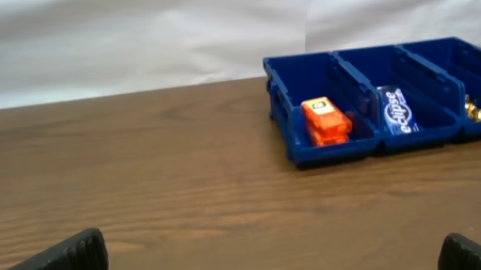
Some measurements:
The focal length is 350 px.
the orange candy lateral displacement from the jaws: Right 5.0cm.
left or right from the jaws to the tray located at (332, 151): Right.
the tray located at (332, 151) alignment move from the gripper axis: Right 5.6cm and down 12.0cm.
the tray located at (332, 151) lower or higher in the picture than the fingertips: Higher.
